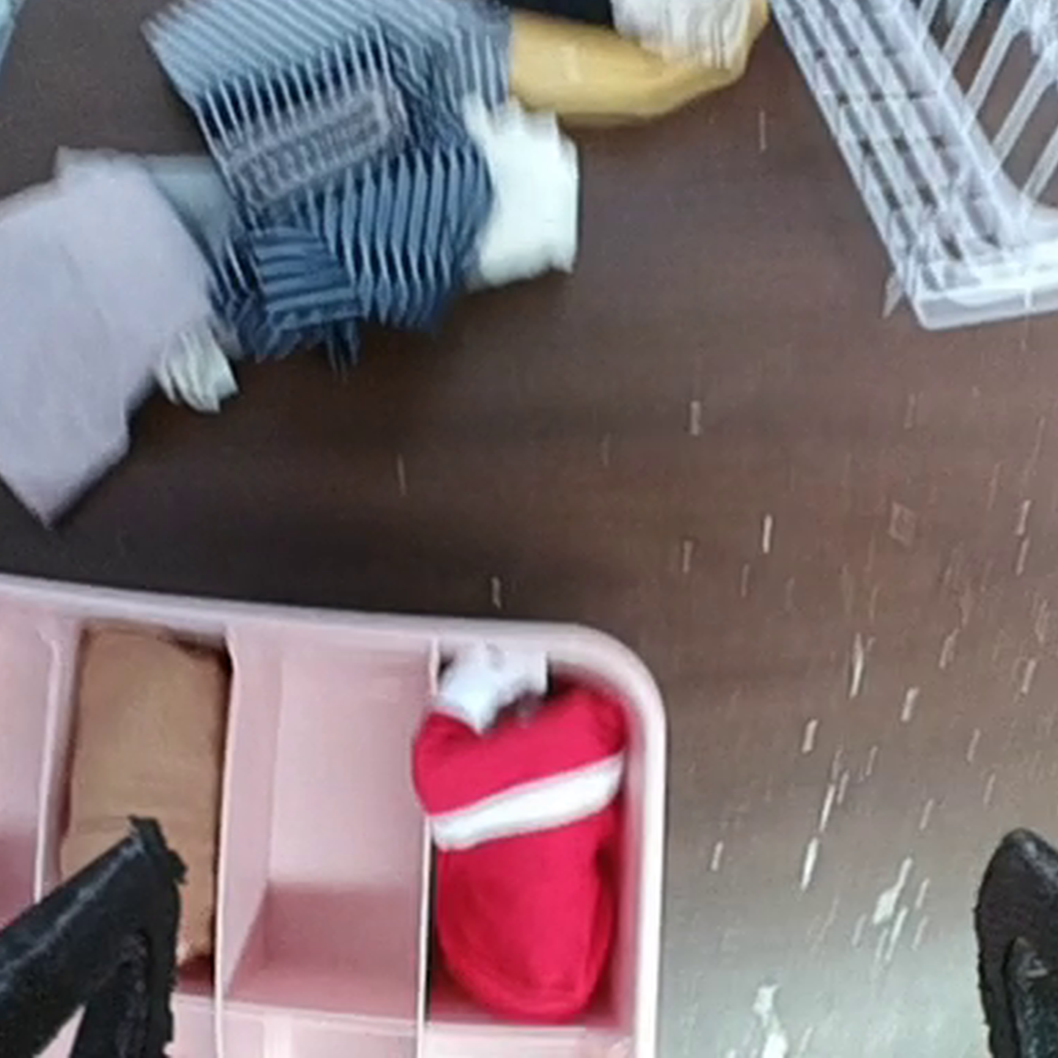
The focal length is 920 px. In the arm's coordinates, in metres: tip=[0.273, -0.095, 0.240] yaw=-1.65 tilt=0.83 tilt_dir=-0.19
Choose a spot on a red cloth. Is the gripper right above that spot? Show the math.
Red cloth: pixel (520, 798)
Going straight down, the gripper lands at: (515, 828)
Gap right in the picture ≈ 0.001 m
Gap up in the picture ≈ 0.008 m
Picture right, in the arm's axes = (cos(yaw), sin(yaw)) = (cos(-1.65), sin(-1.65)) = (-0.079, -0.997)
Picture up, in the arm's axes = (-sin(yaw), cos(yaw)) = (0.997, -0.079)
Move = gap right × picture right + gap up × picture up = 0.001 × (-0.079, -0.997) + 0.008 × (0.997, -0.079) = (0.008, -0.002) m
Target = tip + move = (0.273, -0.095) + (0.008, -0.002) = (0.281, -0.097) m
Length of the move = √(0.008² + (-0.002)²) = 0.008 m
Lined up (within 0.02 m)? 0.008 < 0.02, so yes
